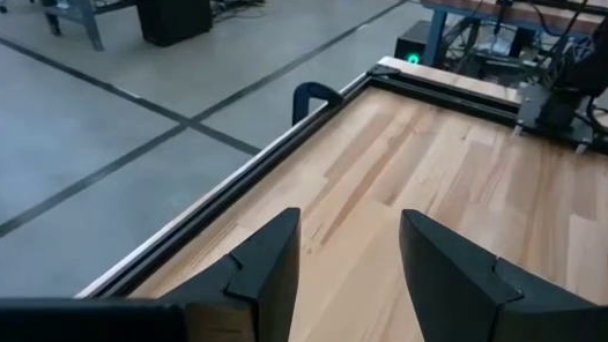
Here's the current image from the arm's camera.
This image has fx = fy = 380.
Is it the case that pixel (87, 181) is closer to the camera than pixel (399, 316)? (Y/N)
N
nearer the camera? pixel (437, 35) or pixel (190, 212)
pixel (190, 212)
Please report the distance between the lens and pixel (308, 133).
2.1 feet
